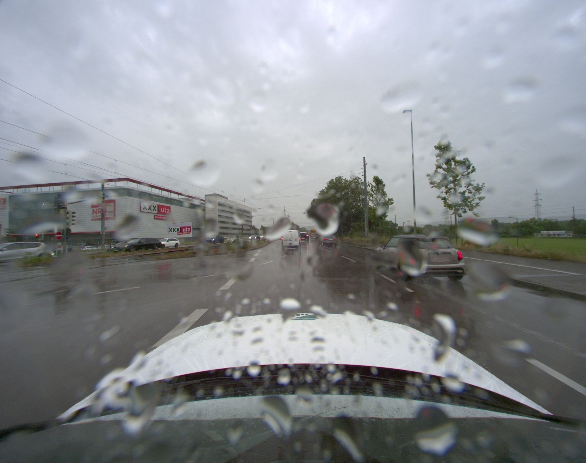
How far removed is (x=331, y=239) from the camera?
77.7ft

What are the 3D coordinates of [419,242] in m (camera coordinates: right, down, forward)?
(3.49, 0.34, 6.28)

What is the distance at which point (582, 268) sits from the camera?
707cm

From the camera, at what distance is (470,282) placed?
6.14 metres

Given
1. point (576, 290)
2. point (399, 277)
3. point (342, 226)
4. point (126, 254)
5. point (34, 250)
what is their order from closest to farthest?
point (576, 290)
point (399, 277)
point (34, 250)
point (126, 254)
point (342, 226)

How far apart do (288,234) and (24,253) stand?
59.7 ft

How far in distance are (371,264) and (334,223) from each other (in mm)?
39094

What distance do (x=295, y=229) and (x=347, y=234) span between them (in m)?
26.7

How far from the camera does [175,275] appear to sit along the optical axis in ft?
49.0

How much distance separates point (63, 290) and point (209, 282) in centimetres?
966

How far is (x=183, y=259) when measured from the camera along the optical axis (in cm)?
1520

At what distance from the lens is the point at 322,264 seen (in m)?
10.4

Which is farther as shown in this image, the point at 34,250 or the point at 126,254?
the point at 126,254

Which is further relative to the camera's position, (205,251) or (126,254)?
(126,254)

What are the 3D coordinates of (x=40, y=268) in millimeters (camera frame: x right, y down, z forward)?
(-16103, 2382, 13770)

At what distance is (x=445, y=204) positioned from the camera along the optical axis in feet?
51.8

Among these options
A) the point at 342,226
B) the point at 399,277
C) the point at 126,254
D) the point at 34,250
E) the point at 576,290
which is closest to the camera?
the point at 576,290

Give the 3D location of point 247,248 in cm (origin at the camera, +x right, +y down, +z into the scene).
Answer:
(-435, 161, 1932)

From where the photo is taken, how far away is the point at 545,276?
248 inches

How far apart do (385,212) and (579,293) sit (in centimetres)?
2263

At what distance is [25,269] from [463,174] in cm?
2856

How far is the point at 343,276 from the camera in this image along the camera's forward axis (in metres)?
7.53
